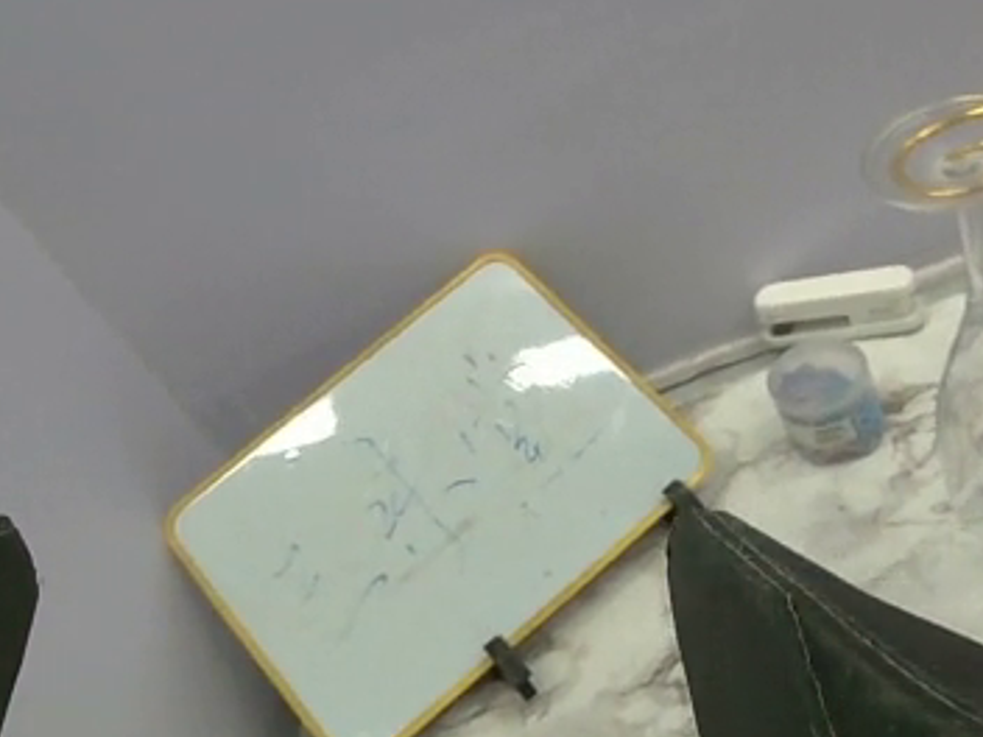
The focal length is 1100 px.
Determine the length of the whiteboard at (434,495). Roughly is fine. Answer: It measures roughly 30 cm.
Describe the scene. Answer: A whiteboard with a yellow frame and faint blue marks stands on a white marbled surface by a grey wall. To its right are a white device, a small clear container with something bluish inside, and a clear object with a gold ring. Dark gripper fingers show at the edges of the photo.
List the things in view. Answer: Whiteboard, small clear container, white device, clear object with a gold ring, black gripper fingers, marbled surface, wall.
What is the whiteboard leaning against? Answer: The whiteboard is leaning against the grey wall.
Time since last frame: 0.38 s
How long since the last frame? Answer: 0.38 s
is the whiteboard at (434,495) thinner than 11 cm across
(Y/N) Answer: N.
